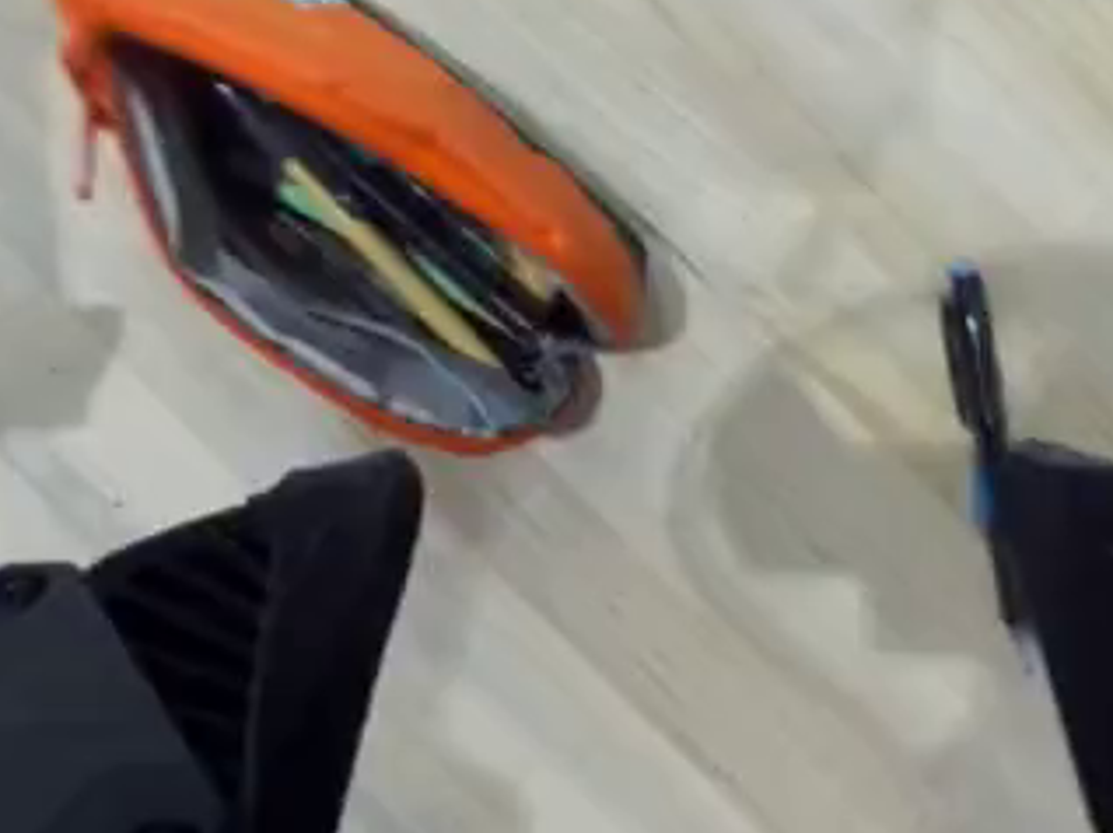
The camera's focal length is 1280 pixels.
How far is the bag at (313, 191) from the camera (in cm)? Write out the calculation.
Actual size ~ 10.9 cm
Edge pixels: (217, 316), (423, 50)
Apparent size = sqrt((423 - 217)**2 + (316 - 50)**2) = 336 px
Depth = focal length * actual size / apparent size = 1280 * 10.9 / 336 = 41.5 cm
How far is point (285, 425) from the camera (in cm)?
49.3
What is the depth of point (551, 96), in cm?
46.9
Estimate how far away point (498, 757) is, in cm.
49.2
